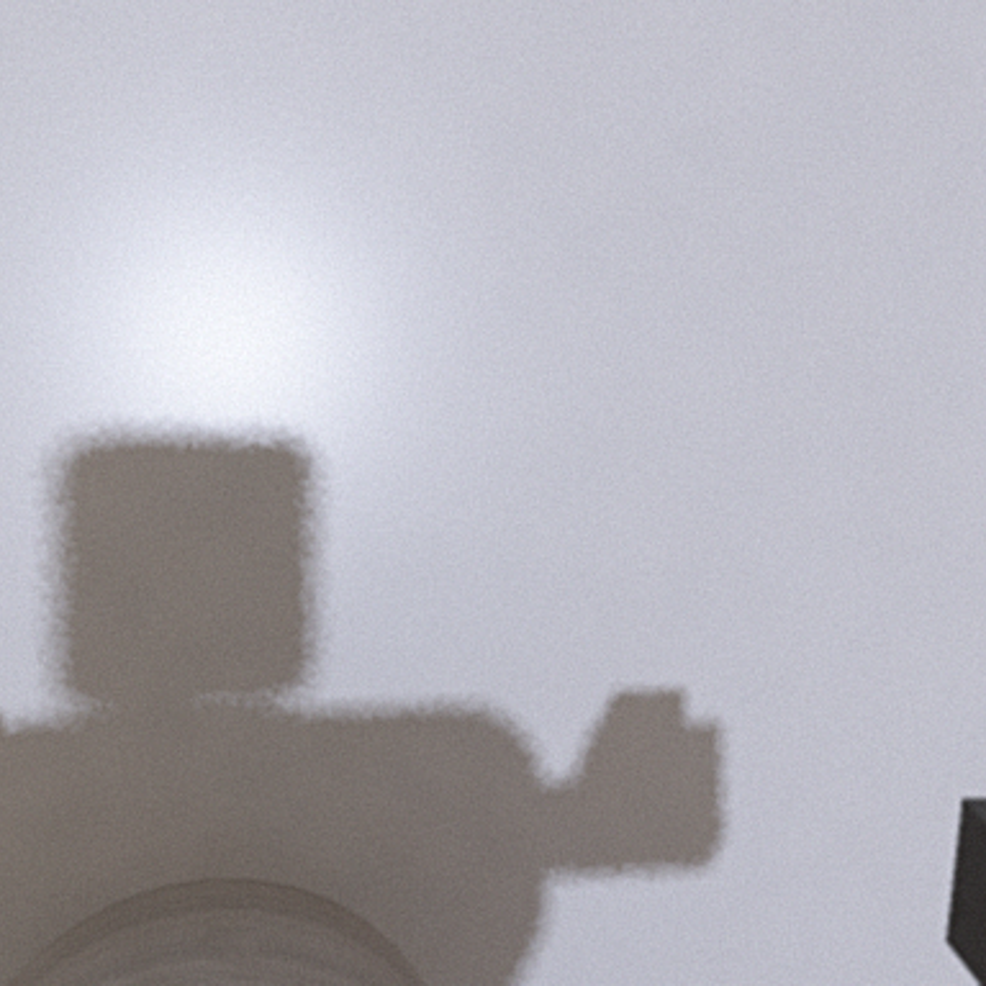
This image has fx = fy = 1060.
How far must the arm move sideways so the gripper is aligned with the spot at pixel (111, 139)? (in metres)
left by 0.05
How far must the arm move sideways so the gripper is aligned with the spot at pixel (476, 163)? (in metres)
right by 0.01
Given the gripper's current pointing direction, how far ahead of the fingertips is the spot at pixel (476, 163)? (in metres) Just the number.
0.10
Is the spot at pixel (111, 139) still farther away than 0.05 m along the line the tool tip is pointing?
Yes.
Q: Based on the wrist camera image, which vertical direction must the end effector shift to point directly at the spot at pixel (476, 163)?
up
